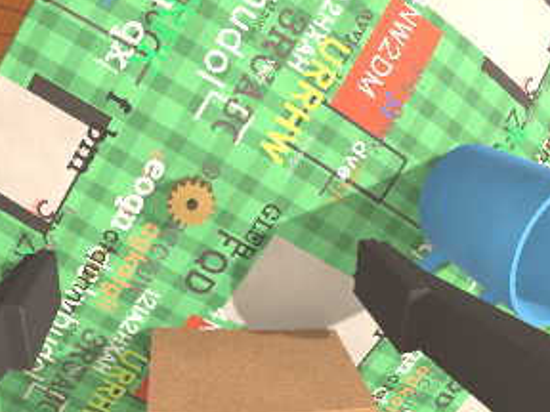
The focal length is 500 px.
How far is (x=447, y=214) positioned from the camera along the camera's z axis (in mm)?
264

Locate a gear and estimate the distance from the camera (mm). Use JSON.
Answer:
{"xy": [193, 208], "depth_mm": 259}

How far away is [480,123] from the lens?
0.954 ft

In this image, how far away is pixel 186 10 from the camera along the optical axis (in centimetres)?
23.8

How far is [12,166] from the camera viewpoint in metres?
0.243

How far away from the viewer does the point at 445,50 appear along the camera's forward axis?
273 millimetres

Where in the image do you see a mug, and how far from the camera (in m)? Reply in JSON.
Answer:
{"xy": [495, 220], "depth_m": 0.224}

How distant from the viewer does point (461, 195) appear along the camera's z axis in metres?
0.256
